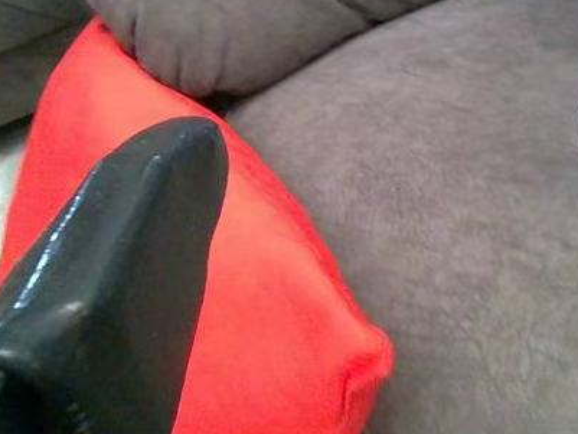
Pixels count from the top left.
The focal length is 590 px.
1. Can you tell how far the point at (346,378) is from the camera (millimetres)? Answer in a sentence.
The distance from the camera to the point at (346,378) is 238 mm.
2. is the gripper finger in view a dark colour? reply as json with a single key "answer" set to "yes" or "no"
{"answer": "yes"}
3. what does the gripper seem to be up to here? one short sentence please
it seems to be reaching for or handling a red cushion on a couch.
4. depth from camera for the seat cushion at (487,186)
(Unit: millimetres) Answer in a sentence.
The image puts the seat cushion at (487,186) at a depth of 301 mm.
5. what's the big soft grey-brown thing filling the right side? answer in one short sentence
it looks like part of a padded couch.
